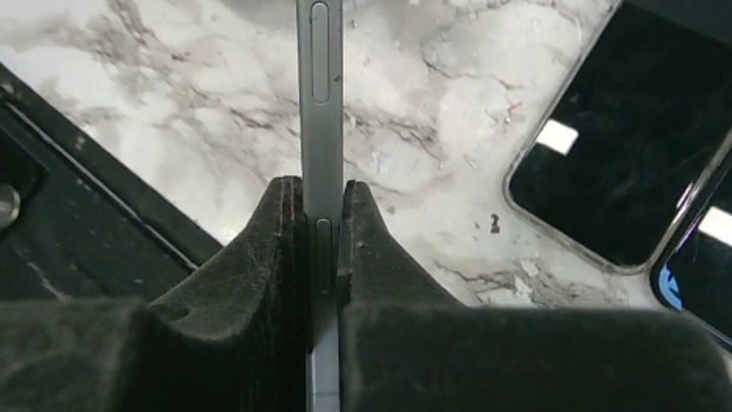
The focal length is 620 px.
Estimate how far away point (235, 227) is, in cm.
35.0
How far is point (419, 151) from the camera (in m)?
0.325
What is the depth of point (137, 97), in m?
0.396
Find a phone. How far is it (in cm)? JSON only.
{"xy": [630, 135], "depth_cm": 28.3}
